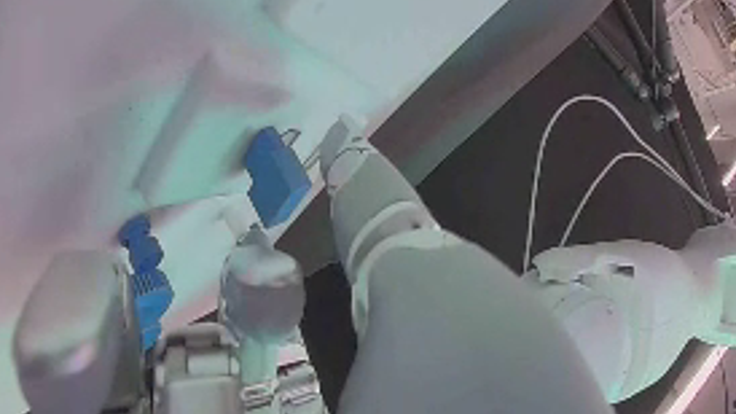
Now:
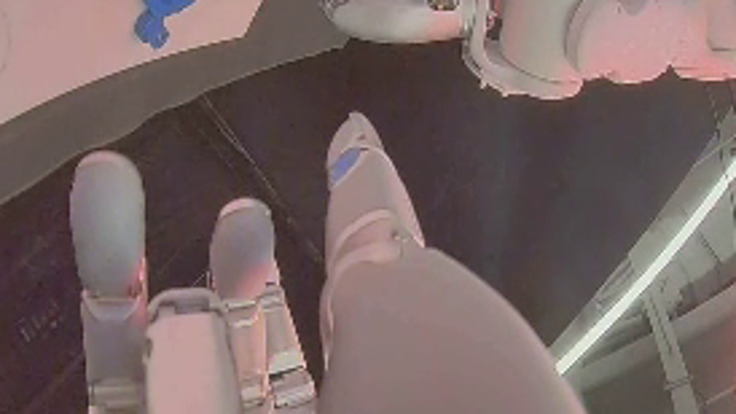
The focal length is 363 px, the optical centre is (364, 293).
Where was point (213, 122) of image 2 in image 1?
hidden
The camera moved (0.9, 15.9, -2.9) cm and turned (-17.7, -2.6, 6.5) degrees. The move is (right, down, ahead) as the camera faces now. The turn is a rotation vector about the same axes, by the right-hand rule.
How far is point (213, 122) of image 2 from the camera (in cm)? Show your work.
Same point in image 1: hidden, so can't triangulate
Depth by eye ≈ 88.0 cm
